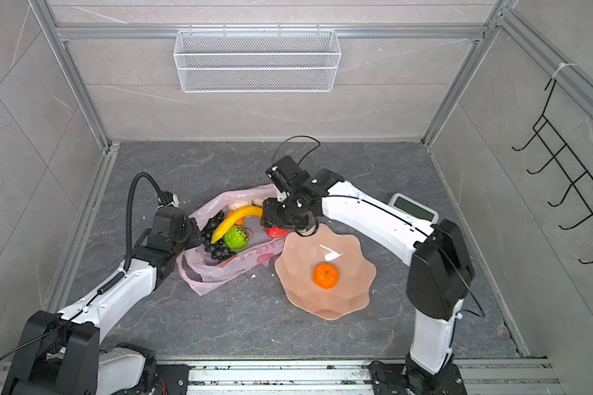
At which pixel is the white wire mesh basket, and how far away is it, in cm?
(318, 51), 93.9 cm
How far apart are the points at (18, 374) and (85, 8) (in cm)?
85.5
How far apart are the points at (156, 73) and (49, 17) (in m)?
0.30
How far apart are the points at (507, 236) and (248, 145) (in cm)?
81.6
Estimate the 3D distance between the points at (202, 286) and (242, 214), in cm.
22.5
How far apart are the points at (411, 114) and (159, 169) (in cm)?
89.9
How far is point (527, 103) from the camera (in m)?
0.84
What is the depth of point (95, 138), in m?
1.22
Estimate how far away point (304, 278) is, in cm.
89.6
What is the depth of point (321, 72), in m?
1.01
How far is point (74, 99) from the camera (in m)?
1.08
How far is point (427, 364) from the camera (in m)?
0.63
